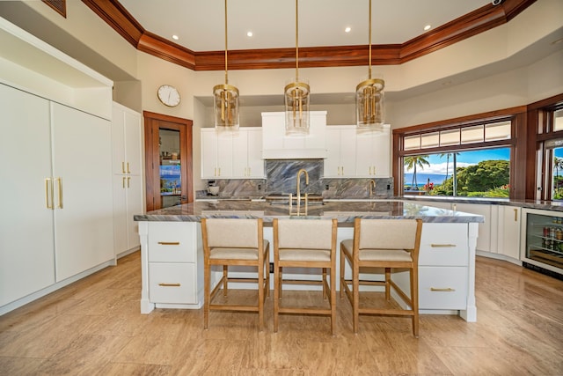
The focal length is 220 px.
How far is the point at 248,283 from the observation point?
2201 mm

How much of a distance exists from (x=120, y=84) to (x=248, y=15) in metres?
2.31

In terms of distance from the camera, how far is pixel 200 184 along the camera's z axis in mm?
4359

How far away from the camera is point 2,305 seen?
179cm

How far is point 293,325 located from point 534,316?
201 centimetres

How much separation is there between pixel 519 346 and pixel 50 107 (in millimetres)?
4317

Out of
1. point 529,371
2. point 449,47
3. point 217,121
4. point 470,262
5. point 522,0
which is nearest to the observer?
point 529,371

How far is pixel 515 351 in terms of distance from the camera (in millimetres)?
1438

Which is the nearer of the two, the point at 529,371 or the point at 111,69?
the point at 529,371

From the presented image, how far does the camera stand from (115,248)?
2.96m

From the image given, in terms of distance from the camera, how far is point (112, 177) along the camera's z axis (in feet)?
9.50

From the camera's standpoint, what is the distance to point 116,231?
2.98 meters

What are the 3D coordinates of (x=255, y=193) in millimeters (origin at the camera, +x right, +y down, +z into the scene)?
(-543, 110, 4578)

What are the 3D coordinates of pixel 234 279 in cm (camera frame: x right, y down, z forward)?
(-45, 87, 208)

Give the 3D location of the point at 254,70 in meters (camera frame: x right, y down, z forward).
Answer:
(-0.49, -2.16, 4.01)

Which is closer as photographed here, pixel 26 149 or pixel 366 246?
pixel 366 246

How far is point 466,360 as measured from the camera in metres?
1.37

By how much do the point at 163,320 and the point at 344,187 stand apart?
146 inches

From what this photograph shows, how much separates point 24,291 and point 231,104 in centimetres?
247

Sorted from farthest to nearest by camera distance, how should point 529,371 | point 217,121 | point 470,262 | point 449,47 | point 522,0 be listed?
point 449,47 > point 522,0 > point 217,121 > point 470,262 > point 529,371

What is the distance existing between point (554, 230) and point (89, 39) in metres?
6.14

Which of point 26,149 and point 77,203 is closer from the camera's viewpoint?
point 26,149

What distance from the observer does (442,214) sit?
1.67 meters
